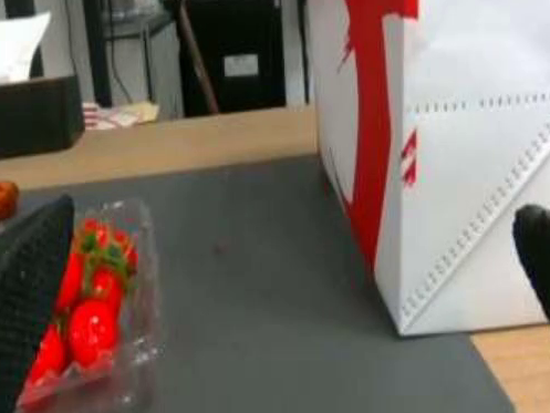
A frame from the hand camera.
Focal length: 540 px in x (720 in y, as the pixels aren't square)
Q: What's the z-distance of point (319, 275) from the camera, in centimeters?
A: 37.3 cm
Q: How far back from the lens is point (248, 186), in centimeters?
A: 53.2 cm
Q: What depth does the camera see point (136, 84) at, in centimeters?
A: 182.4 cm
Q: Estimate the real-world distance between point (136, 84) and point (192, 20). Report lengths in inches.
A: 33.2 in
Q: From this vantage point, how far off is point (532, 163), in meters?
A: 0.286 m
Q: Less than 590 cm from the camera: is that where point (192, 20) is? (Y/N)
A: Y
